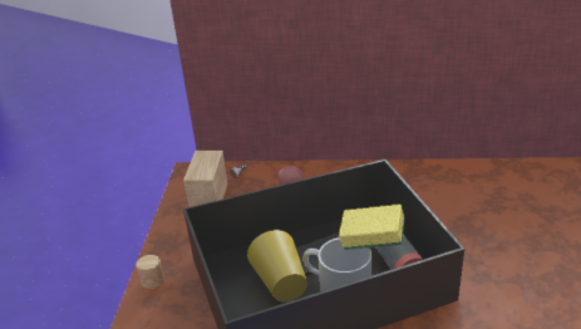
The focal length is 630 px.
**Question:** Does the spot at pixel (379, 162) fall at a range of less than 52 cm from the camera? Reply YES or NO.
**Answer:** NO.

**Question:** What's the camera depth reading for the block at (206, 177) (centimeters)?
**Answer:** 130.0 cm.

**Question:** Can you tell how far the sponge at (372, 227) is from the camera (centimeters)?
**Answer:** 106.1 cm.

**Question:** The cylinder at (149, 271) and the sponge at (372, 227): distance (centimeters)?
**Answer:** 39.8 cm.

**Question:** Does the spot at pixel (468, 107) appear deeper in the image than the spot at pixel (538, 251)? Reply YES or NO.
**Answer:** YES.

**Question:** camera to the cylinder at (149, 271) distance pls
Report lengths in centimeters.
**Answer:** 114.3 cm.

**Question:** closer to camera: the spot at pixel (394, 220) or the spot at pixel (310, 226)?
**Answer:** The spot at pixel (394, 220).

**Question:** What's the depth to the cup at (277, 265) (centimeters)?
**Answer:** 107.6 cm.

